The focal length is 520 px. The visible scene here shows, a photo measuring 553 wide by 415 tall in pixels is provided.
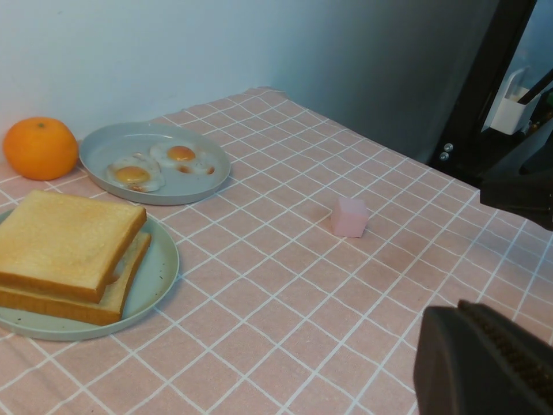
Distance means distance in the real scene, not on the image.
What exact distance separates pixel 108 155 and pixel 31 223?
0.235 meters

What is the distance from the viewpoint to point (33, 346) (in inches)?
16.85

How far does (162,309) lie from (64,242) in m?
0.113

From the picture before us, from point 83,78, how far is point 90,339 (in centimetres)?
35.7

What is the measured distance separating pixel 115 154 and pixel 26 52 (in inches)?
7.15

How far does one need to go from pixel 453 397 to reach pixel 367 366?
458 millimetres

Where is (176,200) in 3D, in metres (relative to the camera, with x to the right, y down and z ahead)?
(-0.127, -0.009, 0.656)

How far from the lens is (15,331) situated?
428 millimetres

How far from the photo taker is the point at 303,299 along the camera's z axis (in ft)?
1.926

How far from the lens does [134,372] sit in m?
0.437

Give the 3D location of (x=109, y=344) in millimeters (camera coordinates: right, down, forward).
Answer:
(-147, 121, 453)

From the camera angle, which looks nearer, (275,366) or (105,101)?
(275,366)

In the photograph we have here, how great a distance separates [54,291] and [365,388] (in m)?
0.298

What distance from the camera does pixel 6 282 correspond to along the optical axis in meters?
0.435

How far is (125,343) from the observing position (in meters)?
0.459

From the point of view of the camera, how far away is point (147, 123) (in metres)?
0.764

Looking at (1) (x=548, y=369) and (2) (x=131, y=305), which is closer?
(1) (x=548, y=369)

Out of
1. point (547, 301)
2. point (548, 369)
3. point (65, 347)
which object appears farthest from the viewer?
point (547, 301)

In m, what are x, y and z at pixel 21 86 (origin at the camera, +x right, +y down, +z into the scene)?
(-0.294, -0.140, 0.592)

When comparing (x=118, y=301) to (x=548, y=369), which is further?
(x=118, y=301)

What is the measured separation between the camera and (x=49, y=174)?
0.618 m

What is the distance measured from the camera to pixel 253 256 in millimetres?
630

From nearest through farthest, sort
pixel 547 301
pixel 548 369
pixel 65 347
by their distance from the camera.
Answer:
pixel 548 369
pixel 65 347
pixel 547 301
